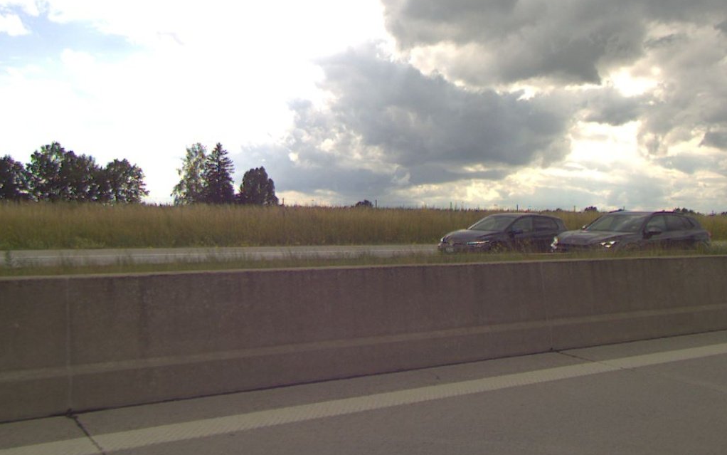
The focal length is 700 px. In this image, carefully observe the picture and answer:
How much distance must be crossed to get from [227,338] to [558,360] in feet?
10.5

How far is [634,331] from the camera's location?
338 inches

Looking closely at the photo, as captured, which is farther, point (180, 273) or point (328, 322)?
point (328, 322)

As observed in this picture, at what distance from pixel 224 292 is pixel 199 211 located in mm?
26896

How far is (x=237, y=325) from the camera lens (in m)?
5.62

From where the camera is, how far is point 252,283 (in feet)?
18.8

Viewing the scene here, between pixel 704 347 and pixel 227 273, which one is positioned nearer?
pixel 227 273

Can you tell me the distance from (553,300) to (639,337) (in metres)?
1.20

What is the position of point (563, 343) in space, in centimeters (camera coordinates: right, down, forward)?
(210, 118, 771)

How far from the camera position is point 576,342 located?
7738 mm

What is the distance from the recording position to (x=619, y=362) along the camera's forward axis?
688cm

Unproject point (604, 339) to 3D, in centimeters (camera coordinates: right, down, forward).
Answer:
(261, 117, 800)

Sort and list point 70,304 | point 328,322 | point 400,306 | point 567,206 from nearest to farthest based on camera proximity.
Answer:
point 70,304
point 328,322
point 400,306
point 567,206

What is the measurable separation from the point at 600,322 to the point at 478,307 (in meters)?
1.87

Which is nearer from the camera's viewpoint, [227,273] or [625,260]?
[227,273]

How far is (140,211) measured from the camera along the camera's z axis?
2866 centimetres

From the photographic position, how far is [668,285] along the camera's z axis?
9.13m

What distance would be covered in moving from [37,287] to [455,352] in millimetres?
3901

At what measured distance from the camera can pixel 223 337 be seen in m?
5.52

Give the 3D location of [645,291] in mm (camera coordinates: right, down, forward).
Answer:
(3363, 733, 8802)

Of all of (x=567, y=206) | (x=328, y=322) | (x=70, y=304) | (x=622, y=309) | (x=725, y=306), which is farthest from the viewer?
(x=567, y=206)

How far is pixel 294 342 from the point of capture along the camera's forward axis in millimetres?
5899

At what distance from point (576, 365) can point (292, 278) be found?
280cm
